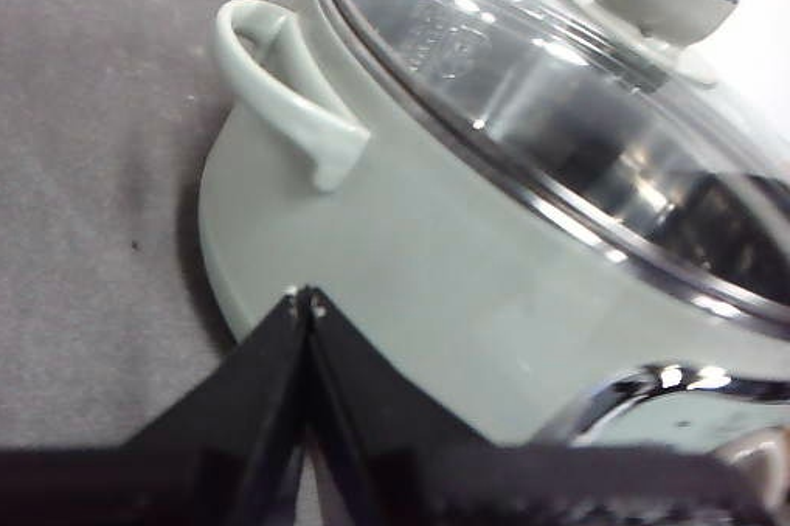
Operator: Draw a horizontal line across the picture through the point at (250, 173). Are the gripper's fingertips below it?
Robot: Yes.
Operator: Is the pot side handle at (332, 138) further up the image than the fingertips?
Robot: Yes.
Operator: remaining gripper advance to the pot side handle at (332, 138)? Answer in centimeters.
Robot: Approx. 8.0 centimeters.
